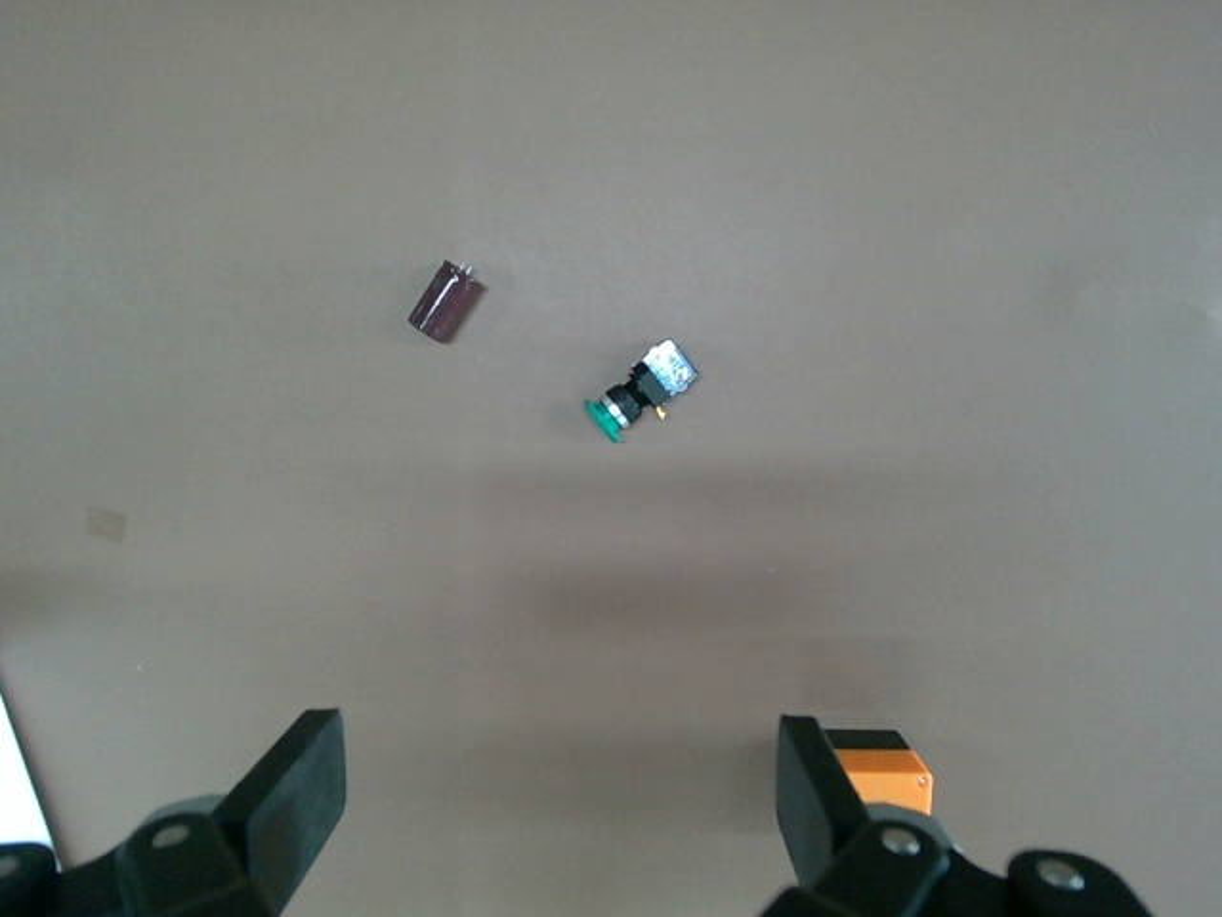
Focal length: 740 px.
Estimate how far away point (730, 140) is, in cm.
51.5
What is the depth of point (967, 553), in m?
0.554
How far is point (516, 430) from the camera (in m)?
0.546
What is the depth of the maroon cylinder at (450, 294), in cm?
51.6
